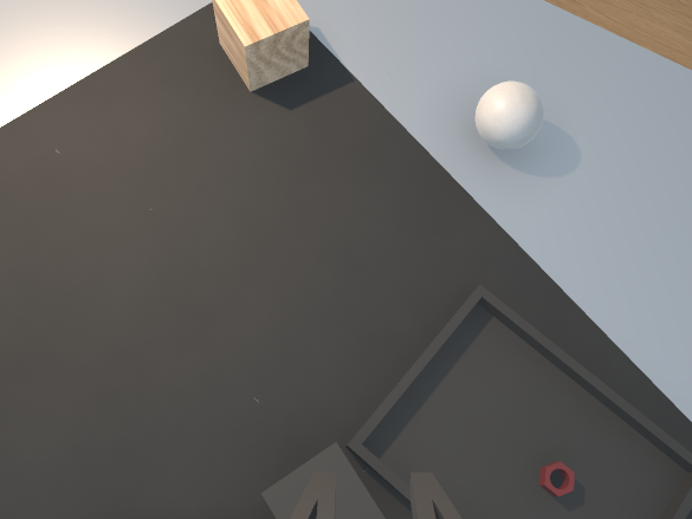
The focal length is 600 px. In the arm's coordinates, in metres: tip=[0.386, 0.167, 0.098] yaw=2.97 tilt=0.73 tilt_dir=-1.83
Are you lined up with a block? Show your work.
Block: pixel (350, 512)
Spot straight below the gripper: (328, 481)
Error right in the image ≈ 0.010 m
Error up in the image ≈ -0.013 m
Image right, in the arm's axes = (cos(yaw), sin(yaw)) = (cos(2.97), sin(2.97)) = (-0.985, 0.171)
Image up, in the arm's axes = (-sin(yaw), cos(yaw)) = (-0.171, -0.985)
Move = error right · image right + error up · image up = 0.010 · (-0.985, 0.171) + (-0.013) · (-0.171, -0.985) = (-0.008, 0.015) m
New position = tip + move = (0.386, 0.167) + (-0.008, 0.015) = (0.378, 0.182) m
Length of the move = √((-0.008)² + 0.015²) = 0.017 m
Lined up (within 0.02 m)? 0.017 < 0.02, so yes
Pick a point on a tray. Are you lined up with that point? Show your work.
Tray: pixel (522, 423)
Spot straight below the gripper: (328, 481)
Error right in the image ≈ 0.113 m
Error up in the image ≈ 0.031 m
Image right, in the arm's axes = (cos(yaw), sin(yaw)) = (cos(2.97), sin(2.97)) = (-0.985, 0.171)
Image up, in the arm's axes = (-sin(yaw), cos(yaw)) = (-0.171, -0.985)
Move = error right · image right + error up · image up = 0.113 · (-0.985, 0.171) + 0.031 · (-0.171, -0.985) = (-0.117, -0.011) m
New position = tip + move = (0.386, 0.167) + (-0.117, -0.011) = (0.269, 0.156) m
Length of the move = √((-0.117)² + (-0.011)²) = 0.118 m
Lined up (within 0.02 m)? 0.118 ≥ 0.02, so no
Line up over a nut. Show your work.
Nut: pixel (566, 475)
Spot straight below the gripper: (328, 481)
Error right in the image ≈ 0.134 m
Error up in the image ≈ 0.002 m
Image right, in the arm's axes = (cos(yaw), sin(yaw)) = (cos(2.97), sin(2.97)) = (-0.985, 0.171)
Image up, in the arm's axes = (-sin(yaw), cos(yaw)) = (-0.171, -0.985)
Move = error right · image right + error up · image up = 0.134 · (-0.985, 0.171) + 0.002 · (-0.171, -0.985) = (-0.132, 0.021) m
New position = tip + move = (0.386, 0.167) + (-0.132, 0.021) = (0.254, 0.188) m
Length of the move = √((-0.132)² + 0.021²) = 0.134 m
Lined up already (within 0.02 m)? 0.134 ≥ 0.02, so no
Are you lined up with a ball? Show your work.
Ball: pixel (509, 115)
Spot straight below the gripper: (328, 481)
Error right in the image ≈ 0.111 m
Error up in the image ≈ 0.211 m
Image right, in the arm's axes = (cos(yaw), sin(yaw)) = (cos(2.97), sin(2.97)) = (-0.985, 0.171)
Image up, in the arm's axes = (-sin(yaw), cos(yaw)) = (-0.171, -0.985)
Move = error right · image right + error up · image up = 0.111 · (-0.985, 0.171) + 0.211 · (-0.171, -0.985) = (-0.145, -0.189) m
New position = tip + move = (0.386, 0.167) + (-0.145, -0.189) = (0.241, -0.022) m
Length of the move = √((-0.145)² + (-0.189)²) = 0.238 m
Lined up (within 0.02 m)? 0.238 ≥ 0.02, so no
